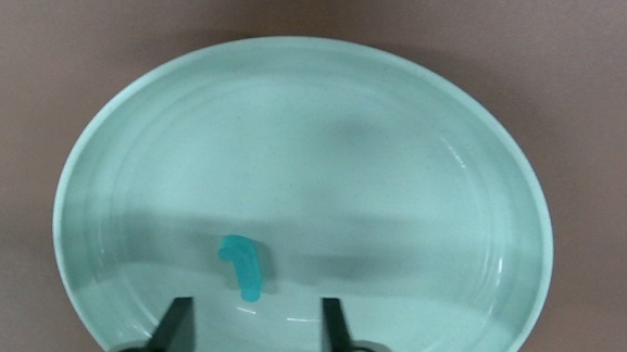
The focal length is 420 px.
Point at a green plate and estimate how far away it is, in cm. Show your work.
Location: (301, 178)
Endpoints: (57, 268), (536, 178)
Apparent span = sqrt((536 - 57)**2 + (268 - 178)**2) = 487 px
Actual span ~ 18.7 cm
Distance = focal length * actual span / apparent span = 420 * 18.7 / 487 = 16.1 cm
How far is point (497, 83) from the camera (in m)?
0.155
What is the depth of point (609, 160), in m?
0.164
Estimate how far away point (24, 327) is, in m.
0.232
